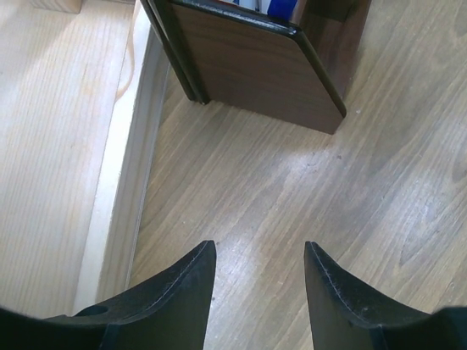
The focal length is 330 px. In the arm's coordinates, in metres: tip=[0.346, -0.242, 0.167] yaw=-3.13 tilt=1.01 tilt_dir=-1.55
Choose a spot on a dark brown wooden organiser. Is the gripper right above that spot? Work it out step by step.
Dark brown wooden organiser: at (238, 57)
Going straight down, the gripper lands at: (270, 251)
Offset right in the picture ≈ -0.017 m
Offset up in the picture ≈ 0.122 m
Picture right, in the arm's axes = (cos(yaw), sin(yaw)) = (cos(-3.13), sin(-3.13)) = (-1.000, -0.012)
Picture up, in the arm's axes = (-sin(yaw), cos(yaw)) = (0.012, -1.000)
Move = offset right × picture right + offset up × picture up = -0.017 × (-1.000, -0.012) + 0.122 × (0.012, -1.000) = (0.018, -0.122) m
Target = tip + move = (0.346, -0.242) + (0.018, -0.122) = (0.364, -0.364) m
Distance to move = √(0.018² + (-0.122)²) = 0.123 m
Lined up (within 0.02 m)? 0.123 ≥ 0.02, so no
